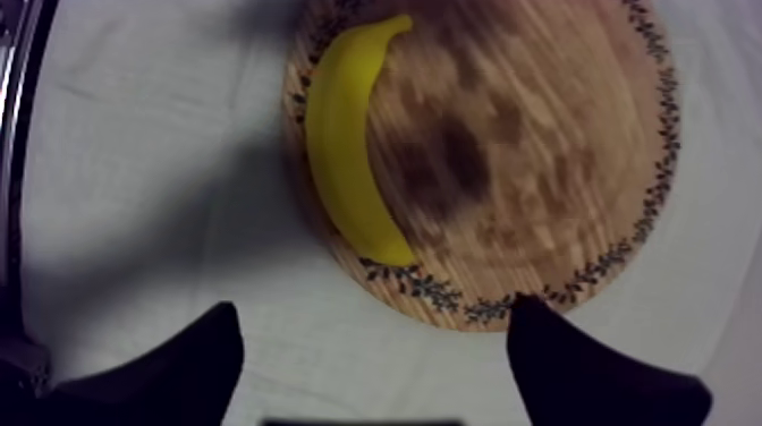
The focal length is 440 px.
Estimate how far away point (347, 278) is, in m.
0.280
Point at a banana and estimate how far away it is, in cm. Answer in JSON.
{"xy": [347, 70], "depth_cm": 20.9}
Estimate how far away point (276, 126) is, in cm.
24.6
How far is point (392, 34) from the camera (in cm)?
22.6
